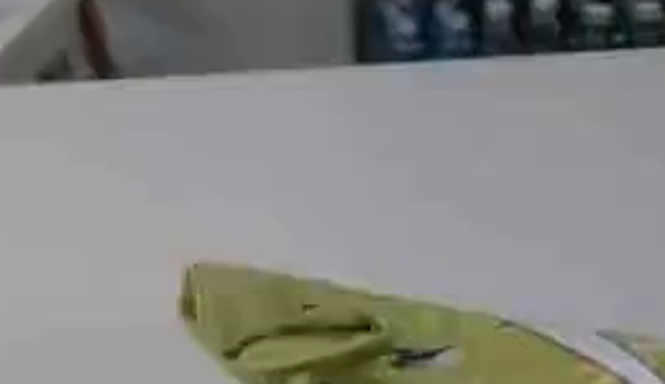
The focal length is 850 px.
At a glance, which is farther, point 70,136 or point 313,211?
point 70,136

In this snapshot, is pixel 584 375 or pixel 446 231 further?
pixel 446 231

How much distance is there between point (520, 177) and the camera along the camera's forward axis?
460mm

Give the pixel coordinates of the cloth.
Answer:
[300,349]

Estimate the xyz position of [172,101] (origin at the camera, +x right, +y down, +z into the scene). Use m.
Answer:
(-0.112, -0.063, 0.578)

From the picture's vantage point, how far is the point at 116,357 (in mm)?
345

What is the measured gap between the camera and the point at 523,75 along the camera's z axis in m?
0.58

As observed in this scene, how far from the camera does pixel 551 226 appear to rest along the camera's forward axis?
41.6 cm

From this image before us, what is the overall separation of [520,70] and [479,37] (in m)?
0.81

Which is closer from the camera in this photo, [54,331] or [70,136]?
[54,331]

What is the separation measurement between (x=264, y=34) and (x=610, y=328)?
5.443ft

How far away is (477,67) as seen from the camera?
59.2 centimetres

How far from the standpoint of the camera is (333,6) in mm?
1889

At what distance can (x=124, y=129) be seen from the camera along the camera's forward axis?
542 millimetres

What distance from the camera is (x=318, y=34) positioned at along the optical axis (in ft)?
6.31

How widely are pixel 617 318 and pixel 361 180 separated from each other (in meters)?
0.16

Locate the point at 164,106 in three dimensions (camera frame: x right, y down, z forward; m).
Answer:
(-0.116, -0.059, 0.571)

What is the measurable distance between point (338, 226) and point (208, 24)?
5.196ft
